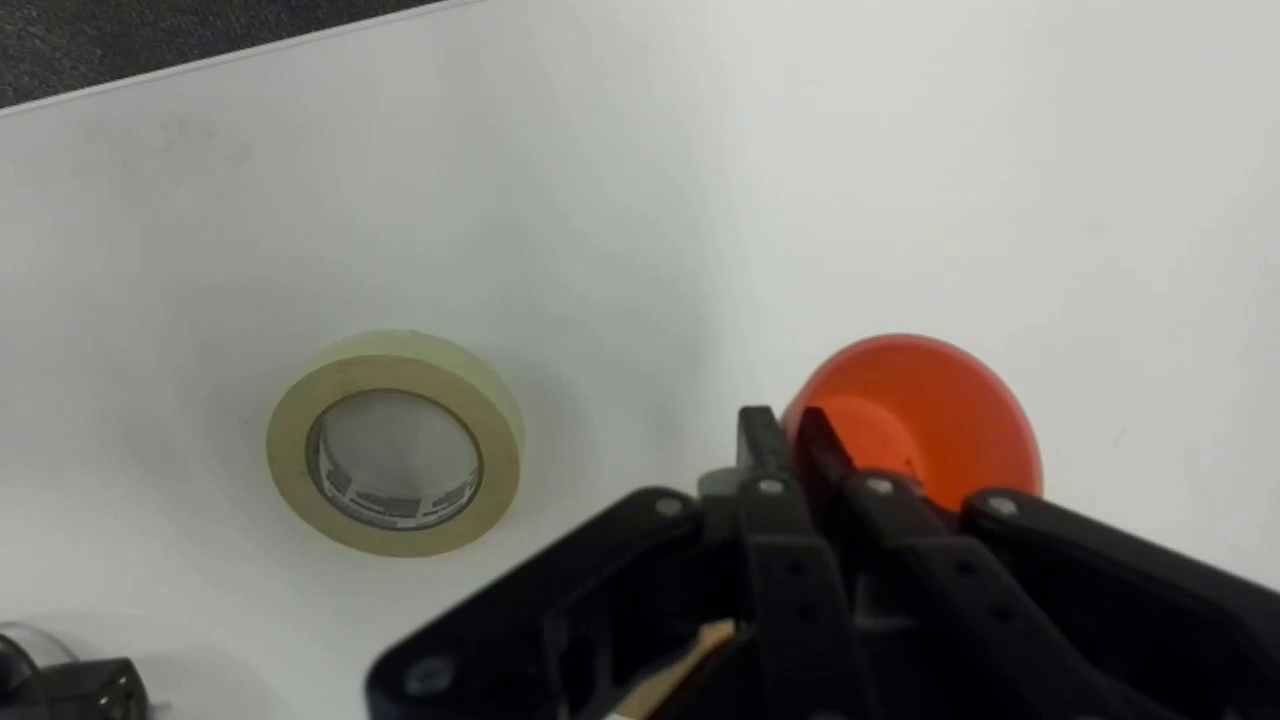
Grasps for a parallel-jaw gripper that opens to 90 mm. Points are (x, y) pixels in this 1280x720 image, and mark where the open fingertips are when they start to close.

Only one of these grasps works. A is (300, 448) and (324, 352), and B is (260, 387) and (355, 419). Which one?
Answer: B

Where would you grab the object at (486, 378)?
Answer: [[259, 398], [354, 428]]

